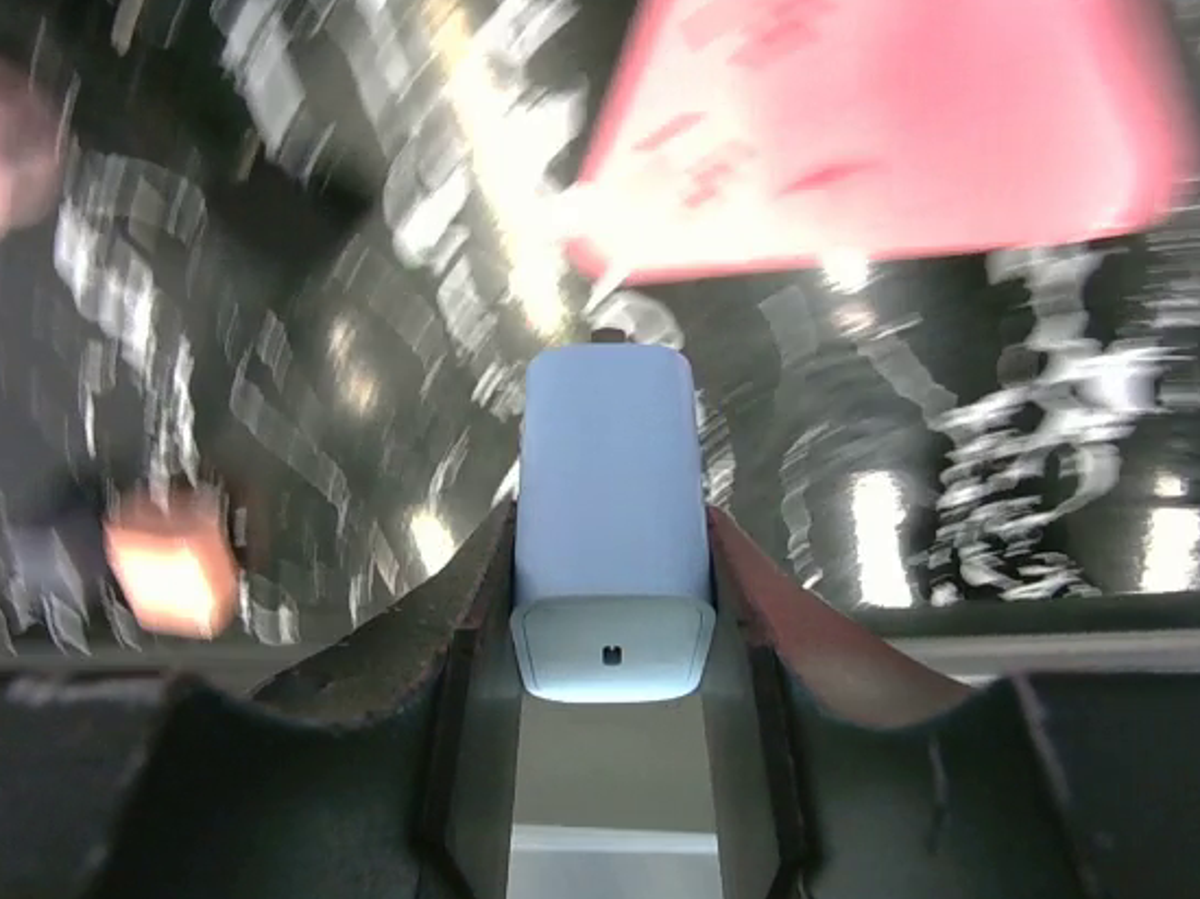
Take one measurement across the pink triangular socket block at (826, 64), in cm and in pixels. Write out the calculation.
Physical size ≈ 13.3 cm
Opposite edges: (614, 84), (1161, 33)
Size in the image = √((1161 − 614)² + (84 − 33)²) = 549 px
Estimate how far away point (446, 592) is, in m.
0.100
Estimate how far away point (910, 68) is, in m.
0.180
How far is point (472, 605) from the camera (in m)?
0.096
